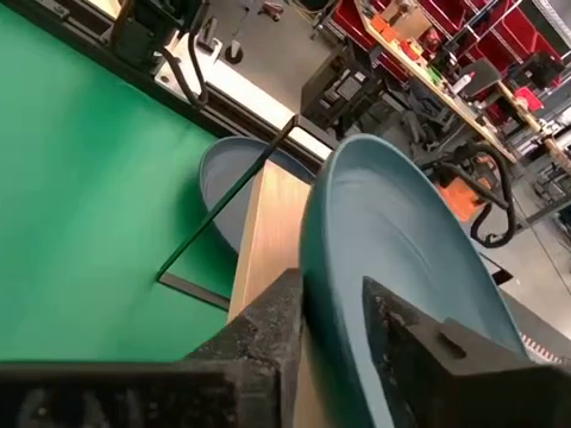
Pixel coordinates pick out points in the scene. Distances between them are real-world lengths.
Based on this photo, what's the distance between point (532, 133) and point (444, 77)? around 0.84 metres
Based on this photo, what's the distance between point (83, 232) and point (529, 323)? around 3.56 metres
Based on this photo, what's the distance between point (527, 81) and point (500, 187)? around 1.43 metres
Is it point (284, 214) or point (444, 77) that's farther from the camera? point (444, 77)
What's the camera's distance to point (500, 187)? around 2.89 metres
